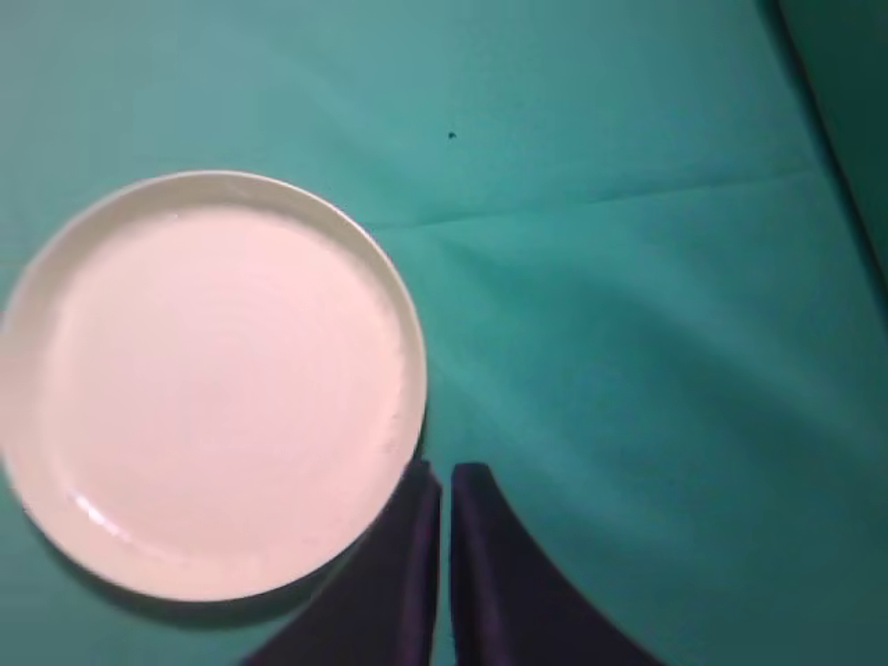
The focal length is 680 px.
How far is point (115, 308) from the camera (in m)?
0.322
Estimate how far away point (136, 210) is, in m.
0.321
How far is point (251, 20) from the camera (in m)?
0.351
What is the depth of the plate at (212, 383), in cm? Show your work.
Real span ≈ 19.0 cm
Edge pixels: (213, 172), (213, 601)
Span in the image = 601 - 172 = 429 px
Depth = focal length * real span / span in the image = 680 * 19.0 / 429 = 30.1 cm
